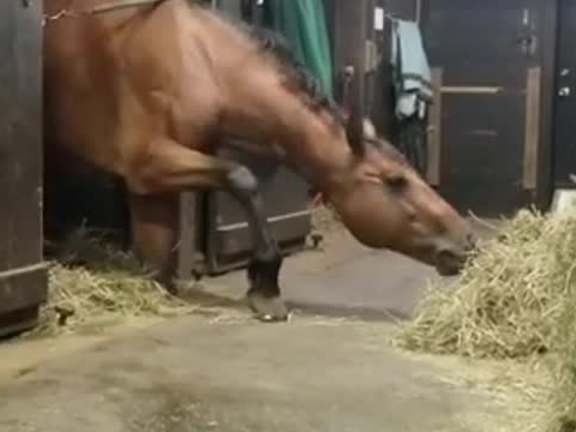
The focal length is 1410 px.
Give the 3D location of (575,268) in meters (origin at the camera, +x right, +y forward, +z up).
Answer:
(0.50, 2.44, -0.09)

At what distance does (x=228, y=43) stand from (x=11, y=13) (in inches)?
46.3

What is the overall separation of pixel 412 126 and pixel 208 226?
336cm

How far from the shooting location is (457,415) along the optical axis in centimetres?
308

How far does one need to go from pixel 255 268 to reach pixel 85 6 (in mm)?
1072

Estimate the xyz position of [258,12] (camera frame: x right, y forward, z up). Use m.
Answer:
(-0.13, 6.12, 0.88)

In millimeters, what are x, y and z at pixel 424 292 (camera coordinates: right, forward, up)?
(471, 4878, -263)

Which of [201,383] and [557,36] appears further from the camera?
[557,36]

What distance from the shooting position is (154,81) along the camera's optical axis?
4.74m

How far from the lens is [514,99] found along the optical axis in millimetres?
9006

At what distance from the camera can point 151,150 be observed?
474 centimetres

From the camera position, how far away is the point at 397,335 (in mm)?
4095

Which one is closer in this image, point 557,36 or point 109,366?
point 109,366

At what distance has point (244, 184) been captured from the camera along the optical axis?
467 centimetres

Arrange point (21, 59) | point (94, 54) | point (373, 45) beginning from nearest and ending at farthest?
1. point (21, 59)
2. point (94, 54)
3. point (373, 45)

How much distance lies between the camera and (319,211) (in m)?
7.52

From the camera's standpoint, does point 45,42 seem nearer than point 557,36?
Yes

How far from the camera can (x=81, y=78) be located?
4.85 meters

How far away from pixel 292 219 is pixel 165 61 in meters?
1.73

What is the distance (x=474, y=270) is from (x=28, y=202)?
1.30 meters

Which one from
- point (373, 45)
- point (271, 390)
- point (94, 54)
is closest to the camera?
point (271, 390)

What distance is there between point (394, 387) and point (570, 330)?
3.21 ft

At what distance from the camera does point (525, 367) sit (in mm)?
3662
